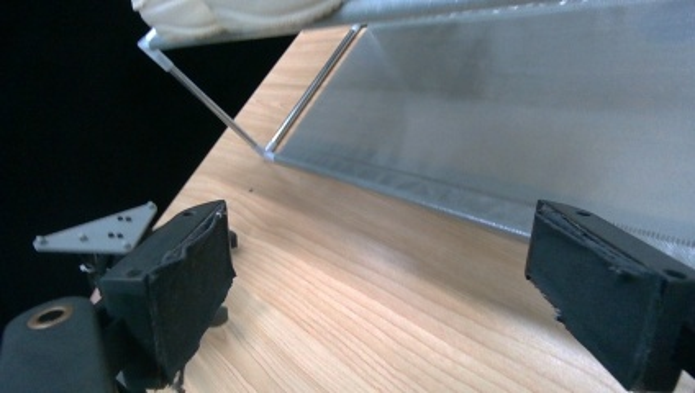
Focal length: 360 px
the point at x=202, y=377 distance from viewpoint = 35.8 cm
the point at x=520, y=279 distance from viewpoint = 24.7 cm
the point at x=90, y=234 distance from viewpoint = 31.3 cm
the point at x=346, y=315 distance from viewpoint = 30.6 cm
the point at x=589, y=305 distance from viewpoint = 7.2 cm
